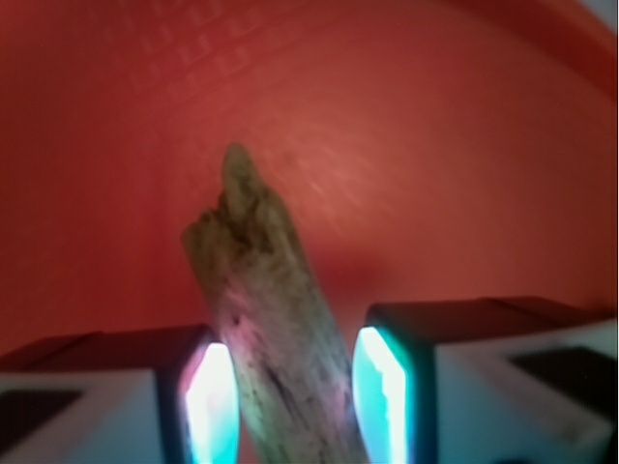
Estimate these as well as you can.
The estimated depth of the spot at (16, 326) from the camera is 13.1 cm.
